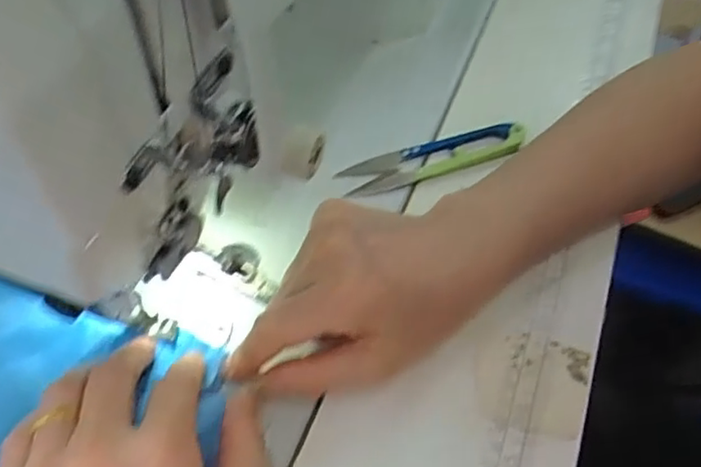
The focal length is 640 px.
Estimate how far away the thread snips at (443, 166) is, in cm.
38.3
